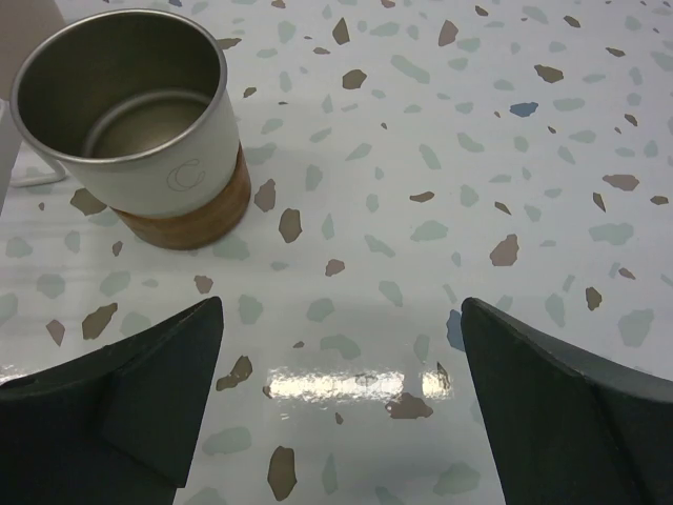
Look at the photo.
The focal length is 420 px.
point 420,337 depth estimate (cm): 20
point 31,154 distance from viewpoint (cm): 24
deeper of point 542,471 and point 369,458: point 369,458
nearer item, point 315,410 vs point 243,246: point 315,410
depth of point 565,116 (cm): 26
